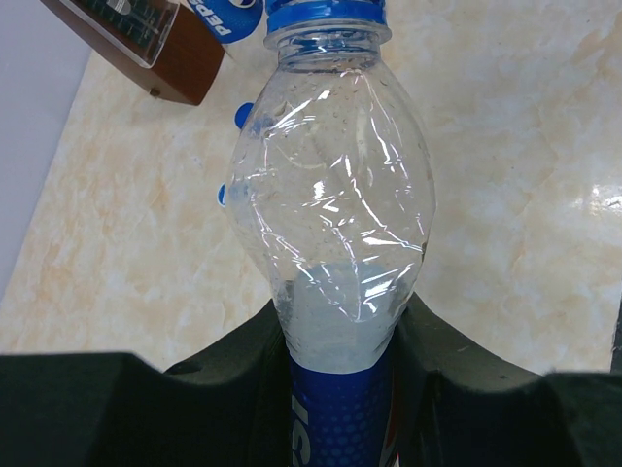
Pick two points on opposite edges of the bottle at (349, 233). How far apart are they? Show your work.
True size ≈ 4.4 cm
Opposite edges: (236, 233), (428, 233)
Size in pixels = 428 - 236 = 192 px
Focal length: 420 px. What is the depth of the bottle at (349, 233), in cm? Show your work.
Depth = focal length * true size / size in pixels = 420 * 4.4 / 192 = 9.6 cm
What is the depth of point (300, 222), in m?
0.090
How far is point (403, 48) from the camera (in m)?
0.378
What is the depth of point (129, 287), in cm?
46.2
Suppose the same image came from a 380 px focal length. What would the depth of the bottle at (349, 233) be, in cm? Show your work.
Depth = focal length * true size / size in pixels = 380 * 4.4 / 192 = 8.7 cm
